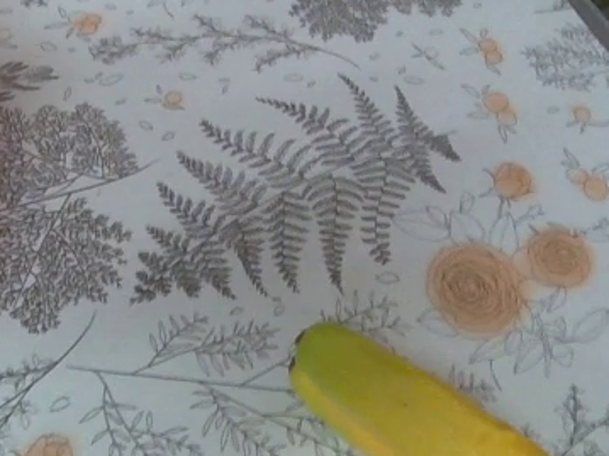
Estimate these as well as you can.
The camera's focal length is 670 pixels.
Which way and how far, horizontally and vertically, to line the fingers up with the banana at (445, 441)? I need it in inches.
Answer: 1.6 inches right and 3.1 inches down
Going 6 inches along the direction the fingers point: short of the banana at (445, 441) still? True or false?
Answer: false
